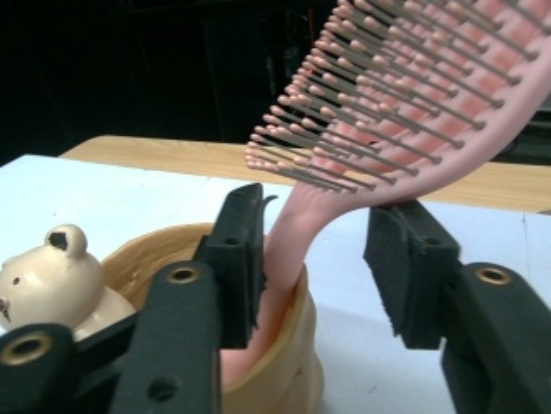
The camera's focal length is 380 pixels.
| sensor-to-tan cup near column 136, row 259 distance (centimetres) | 14 |
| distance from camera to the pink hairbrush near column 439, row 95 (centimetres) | 8 |
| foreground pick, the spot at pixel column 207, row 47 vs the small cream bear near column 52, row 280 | small cream bear near column 52, row 280 |
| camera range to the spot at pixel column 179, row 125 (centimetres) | 144 |
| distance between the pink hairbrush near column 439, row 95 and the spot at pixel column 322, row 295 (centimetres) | 14 |
